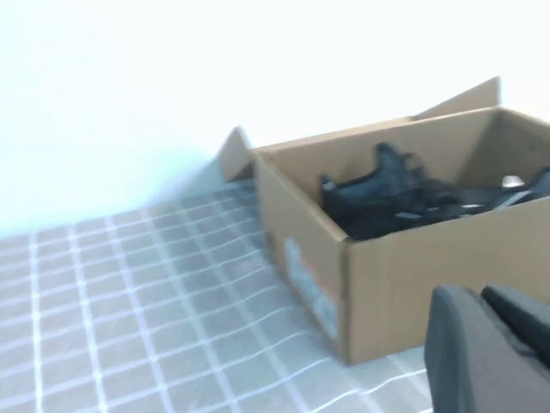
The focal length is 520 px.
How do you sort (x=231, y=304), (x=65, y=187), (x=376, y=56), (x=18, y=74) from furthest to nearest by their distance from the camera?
(x=376, y=56) > (x=65, y=187) > (x=18, y=74) > (x=231, y=304)

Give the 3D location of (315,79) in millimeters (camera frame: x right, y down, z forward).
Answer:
(56, -175, 732)

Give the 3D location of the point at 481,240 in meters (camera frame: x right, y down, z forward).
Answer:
(0.169, 0.028, 0.432)

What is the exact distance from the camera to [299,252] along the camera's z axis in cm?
47.8

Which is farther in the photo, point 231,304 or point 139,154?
point 139,154

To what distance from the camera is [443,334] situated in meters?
0.101

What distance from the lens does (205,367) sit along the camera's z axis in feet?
1.454

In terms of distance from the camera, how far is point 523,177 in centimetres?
61.5

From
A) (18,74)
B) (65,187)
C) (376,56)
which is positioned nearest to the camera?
(18,74)

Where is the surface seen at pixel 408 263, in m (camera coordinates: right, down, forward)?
(0.105, 0.044, 0.411)

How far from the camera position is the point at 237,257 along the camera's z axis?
593mm

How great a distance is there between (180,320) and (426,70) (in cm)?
53.5

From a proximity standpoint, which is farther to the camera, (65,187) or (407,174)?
(65,187)

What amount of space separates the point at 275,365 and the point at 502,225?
22.1 cm

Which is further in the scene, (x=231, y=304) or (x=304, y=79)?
(x=304, y=79)

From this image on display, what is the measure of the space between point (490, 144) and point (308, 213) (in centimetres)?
32.1

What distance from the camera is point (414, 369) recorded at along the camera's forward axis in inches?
16.89

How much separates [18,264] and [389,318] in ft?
1.417

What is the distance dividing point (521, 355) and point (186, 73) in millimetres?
635

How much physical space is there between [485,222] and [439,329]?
13.74 inches

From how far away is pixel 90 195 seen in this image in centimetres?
68.4

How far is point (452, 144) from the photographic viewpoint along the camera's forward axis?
63.1 cm

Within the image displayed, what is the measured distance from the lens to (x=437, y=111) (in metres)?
0.815
